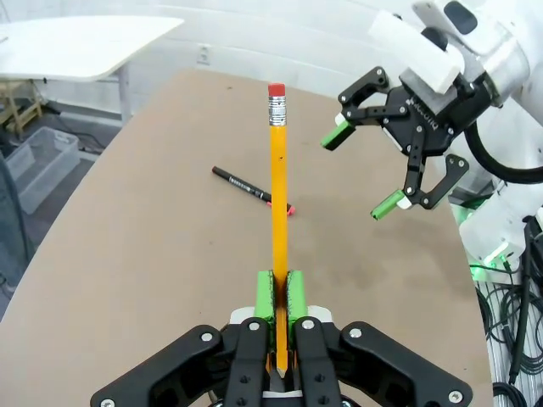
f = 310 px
Operator: is the spot at (x=242, y=158) more distant from the lens than the spot at (x=486, y=380)
Robot: Yes
Operator: How much distance separates the camera from the spot at (x=220, y=169)?
Robot: Approx. 16.3in
Operator: Could you estimate how far the spot at (x=406, y=75) is from the camera?
Robot: Approx. 8.9in
Operator: Range to the spot at (x=509, y=353)?
Robot: Approx. 17.9in
Operator: Find out if the spot at (x=314, y=102) is farther than 38in from the camera
Robot: No
Operator: Quick check: how far is the spot at (x=406, y=75) from the spot at (x=229, y=195)?
Robot: Approx. 10.5in
